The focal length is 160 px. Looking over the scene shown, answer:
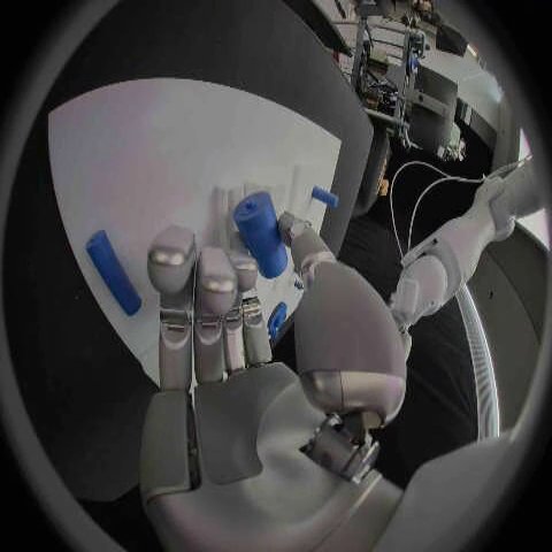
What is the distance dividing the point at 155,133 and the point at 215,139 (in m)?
0.046

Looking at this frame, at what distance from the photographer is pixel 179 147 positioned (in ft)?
0.265

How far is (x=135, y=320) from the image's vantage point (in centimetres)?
10.0

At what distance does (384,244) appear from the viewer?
70.68 inches

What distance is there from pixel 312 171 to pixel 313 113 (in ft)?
0.233

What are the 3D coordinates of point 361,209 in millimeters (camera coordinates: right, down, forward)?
(809, -471, 1210)

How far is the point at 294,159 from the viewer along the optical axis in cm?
17.2

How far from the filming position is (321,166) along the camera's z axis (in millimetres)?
226

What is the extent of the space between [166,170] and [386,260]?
207.8 cm

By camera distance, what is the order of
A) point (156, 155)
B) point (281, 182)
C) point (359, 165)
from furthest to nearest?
point (359, 165) → point (281, 182) → point (156, 155)

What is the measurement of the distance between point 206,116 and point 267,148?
0.069 m

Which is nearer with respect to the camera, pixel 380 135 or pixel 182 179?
pixel 182 179

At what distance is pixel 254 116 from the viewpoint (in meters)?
0.110

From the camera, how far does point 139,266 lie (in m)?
0.091

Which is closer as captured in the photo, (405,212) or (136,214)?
(136,214)

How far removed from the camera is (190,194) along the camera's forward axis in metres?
0.103

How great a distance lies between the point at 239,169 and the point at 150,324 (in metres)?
0.142

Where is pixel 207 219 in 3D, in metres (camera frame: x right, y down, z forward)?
(-0.056, -0.039, 0.124)

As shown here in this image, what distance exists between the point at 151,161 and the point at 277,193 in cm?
13.7

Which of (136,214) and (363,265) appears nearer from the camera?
(136,214)

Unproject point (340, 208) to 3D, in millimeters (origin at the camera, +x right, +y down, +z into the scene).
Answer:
(217, -167, 440)

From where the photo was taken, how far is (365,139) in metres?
0.374

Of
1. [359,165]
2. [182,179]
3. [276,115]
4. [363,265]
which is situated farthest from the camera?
[363,265]
